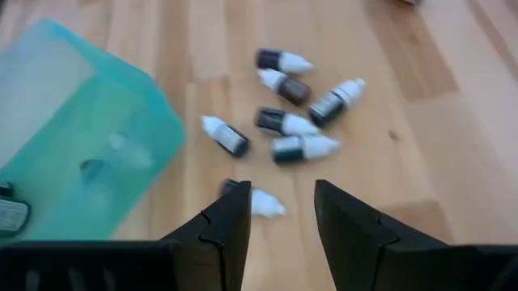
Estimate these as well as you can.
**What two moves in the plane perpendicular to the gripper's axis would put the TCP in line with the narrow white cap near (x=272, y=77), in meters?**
Move 0.001 meters to the left and 0.036 meters up.

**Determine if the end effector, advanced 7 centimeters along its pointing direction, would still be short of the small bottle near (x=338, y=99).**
yes

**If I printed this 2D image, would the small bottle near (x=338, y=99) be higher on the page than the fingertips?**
Yes.

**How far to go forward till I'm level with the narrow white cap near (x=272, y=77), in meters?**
0.130 meters from the fingertips.

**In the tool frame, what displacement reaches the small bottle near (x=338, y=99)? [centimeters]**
The fingertips will meet the small bottle near (x=338, y=99) after a gripper-frame move of 4.8 centimeters to the right, 2.2 centimeters up and 9.9 centimeters forward.

